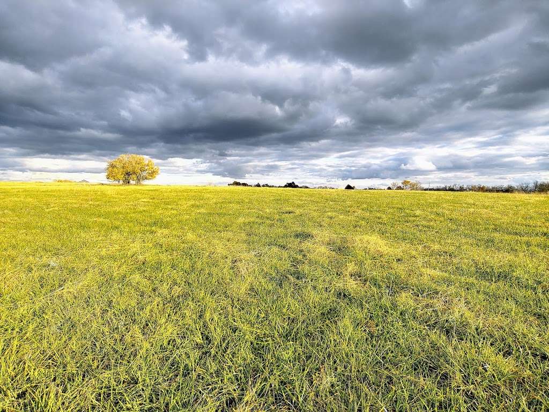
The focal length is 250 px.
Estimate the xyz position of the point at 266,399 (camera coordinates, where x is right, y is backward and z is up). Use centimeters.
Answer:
(-7, -203, -154)

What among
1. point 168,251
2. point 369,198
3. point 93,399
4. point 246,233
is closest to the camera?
point 93,399

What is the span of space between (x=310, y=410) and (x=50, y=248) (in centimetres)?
641

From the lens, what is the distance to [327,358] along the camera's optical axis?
7.91 feet

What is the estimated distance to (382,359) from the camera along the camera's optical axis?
2396 millimetres

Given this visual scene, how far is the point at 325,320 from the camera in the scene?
9.84ft

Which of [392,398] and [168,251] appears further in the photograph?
[168,251]

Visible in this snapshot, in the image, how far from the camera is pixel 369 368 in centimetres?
230

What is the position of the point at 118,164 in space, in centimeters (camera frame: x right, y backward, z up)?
(-3356, -5475, 881)

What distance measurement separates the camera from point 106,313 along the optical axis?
3.15 meters

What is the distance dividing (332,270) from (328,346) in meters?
2.01

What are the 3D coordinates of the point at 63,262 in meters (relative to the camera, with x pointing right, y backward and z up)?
(-3.97, -4.79, -1.05)

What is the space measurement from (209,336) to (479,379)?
2513 mm

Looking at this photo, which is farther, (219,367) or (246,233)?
(246,233)

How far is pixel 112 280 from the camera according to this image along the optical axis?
406 centimetres

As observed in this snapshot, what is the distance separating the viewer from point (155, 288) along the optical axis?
3805 millimetres

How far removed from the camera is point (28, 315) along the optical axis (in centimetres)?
312

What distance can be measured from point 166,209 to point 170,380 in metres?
10.4

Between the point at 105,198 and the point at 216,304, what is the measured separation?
55.1 feet

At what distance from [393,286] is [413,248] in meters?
2.32

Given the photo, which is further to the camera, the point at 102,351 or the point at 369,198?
the point at 369,198

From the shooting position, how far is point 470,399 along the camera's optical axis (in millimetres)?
2035

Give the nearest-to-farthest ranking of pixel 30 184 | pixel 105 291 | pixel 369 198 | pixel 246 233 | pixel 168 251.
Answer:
pixel 105 291 < pixel 168 251 < pixel 246 233 < pixel 369 198 < pixel 30 184
